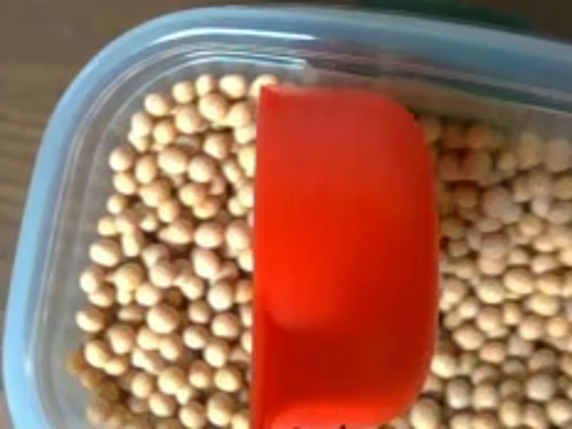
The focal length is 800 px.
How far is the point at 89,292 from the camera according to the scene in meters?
0.180

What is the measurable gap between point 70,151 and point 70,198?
10 millimetres

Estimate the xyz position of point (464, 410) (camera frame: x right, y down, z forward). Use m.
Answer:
(0.041, 0.045, 0.184)

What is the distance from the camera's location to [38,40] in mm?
251

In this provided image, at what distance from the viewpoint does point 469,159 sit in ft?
0.594

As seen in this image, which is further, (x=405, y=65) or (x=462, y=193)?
(x=462, y=193)

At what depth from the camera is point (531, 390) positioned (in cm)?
18.2

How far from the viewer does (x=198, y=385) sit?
0.599 feet

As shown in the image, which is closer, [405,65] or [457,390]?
[405,65]

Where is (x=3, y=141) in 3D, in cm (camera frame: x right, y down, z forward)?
(-9.0, -2.3, 25.2)

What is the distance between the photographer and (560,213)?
7.04 inches

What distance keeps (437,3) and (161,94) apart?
0.298ft

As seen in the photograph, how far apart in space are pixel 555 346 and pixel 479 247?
0.096ft

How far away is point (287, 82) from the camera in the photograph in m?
0.175

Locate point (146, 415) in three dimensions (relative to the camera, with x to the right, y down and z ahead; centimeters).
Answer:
(-3.3, 4.7, 18.5)

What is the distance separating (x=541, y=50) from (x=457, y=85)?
17mm

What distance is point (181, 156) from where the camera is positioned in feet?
0.593

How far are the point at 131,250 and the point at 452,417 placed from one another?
83 mm

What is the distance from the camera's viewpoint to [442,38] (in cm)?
15.7

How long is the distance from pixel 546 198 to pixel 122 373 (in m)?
0.104
